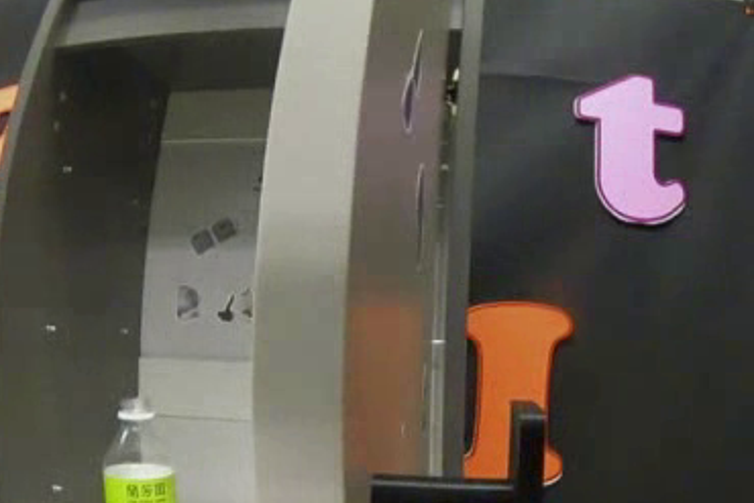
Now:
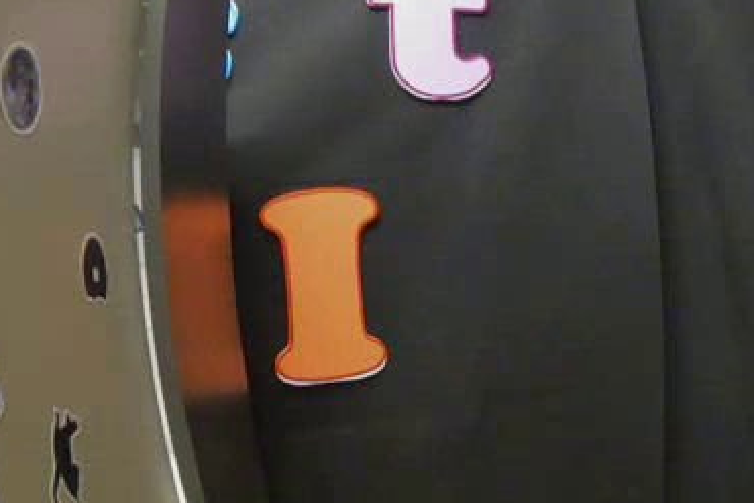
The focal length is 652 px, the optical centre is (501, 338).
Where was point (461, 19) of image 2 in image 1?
[661, 141]
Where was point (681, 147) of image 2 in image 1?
out of view
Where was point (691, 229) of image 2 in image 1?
out of view
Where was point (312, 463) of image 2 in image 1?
out of view
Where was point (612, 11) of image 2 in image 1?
out of view
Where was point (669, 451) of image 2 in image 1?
out of view
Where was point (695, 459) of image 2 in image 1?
out of view
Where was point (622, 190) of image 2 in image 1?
out of view
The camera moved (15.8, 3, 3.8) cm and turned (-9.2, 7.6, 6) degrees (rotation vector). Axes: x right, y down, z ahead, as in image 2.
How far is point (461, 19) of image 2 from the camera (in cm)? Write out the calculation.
In image 1: (661, 141)
Lens distortion: too large to triangulate
Depth ≈ 101.3 cm
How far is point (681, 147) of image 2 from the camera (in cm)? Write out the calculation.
In image 1: out of view, so can't triangulate
Depth ≈ 111.1 cm
